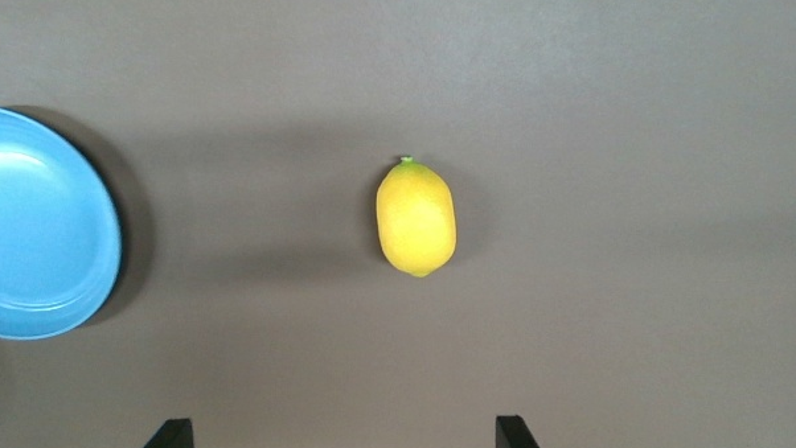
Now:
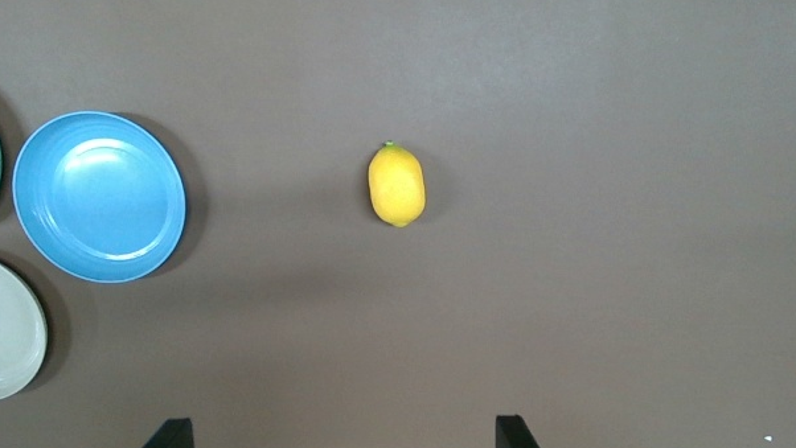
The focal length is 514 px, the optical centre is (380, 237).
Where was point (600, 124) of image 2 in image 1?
[707, 135]
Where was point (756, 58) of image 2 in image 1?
out of view
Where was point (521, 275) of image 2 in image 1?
[579, 334]
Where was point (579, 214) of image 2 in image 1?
[664, 257]
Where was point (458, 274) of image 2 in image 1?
[493, 331]
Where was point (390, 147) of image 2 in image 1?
[408, 165]
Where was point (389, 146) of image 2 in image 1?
[406, 163]
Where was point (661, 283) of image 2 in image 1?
[766, 347]
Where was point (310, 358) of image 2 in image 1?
[295, 430]
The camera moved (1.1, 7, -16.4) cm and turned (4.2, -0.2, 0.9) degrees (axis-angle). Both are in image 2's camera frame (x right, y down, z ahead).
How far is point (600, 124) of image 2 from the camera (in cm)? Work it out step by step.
In image 1: (707, 135)
Lens distortion: small
Without the rotation = (707, 135) rotated by (-4.2, 0.2, -0.9) degrees = (704, 168)
Parallax in x = 704 - 600 = 104 px
Pixels from centre = 704 - 380 = 324 px
Depth = (focal length * move right - pixels from centre * move ahead) / parallax = (514 * 1.1 - 324 * (-16.4)) / 104 = (565.4 - (-5313.6)) / 104 = 5879 / 104 = 56.5 cm
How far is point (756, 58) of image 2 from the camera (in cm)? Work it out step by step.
In image 1: out of view, so can't triangulate
Depth ~ 54.2 cm
